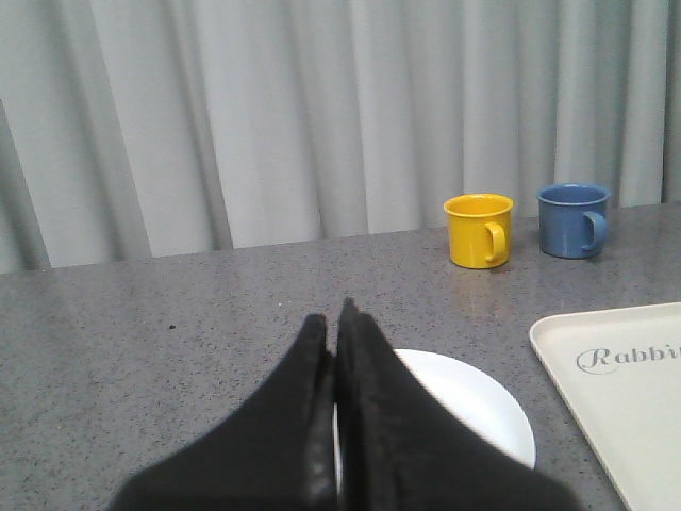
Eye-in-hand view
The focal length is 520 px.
How far does point (632,101) lie from the point of view of this shot?
A. 1.286 m B. 0.677 m C. 4.638 m D. 2.442 m
B

Depth of point (514,120) from the viewer?
A. 2.651 m B. 0.691 m C. 5.192 m D. 1.353 m
B

For my depth test, please say which of point (555,309) and point (433,375) is the farther object.
A. point (555,309) B. point (433,375)
A

